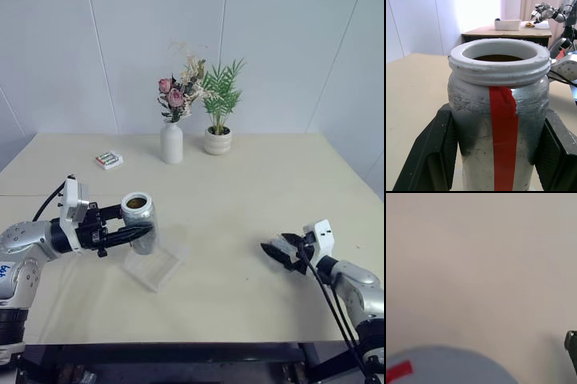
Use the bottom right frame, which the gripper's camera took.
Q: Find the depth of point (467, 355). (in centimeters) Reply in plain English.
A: Its depth is about 9.1 centimeters.
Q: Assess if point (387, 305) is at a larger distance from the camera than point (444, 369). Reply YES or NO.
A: YES.
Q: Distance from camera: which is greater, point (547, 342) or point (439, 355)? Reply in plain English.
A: I'd go with point (547, 342).
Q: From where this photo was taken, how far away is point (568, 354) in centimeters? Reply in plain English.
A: Maybe 11.1 centimeters.
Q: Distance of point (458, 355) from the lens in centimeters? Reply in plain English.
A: It's 9.0 centimeters away.
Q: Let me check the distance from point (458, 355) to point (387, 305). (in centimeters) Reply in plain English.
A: About 4.6 centimeters apart.
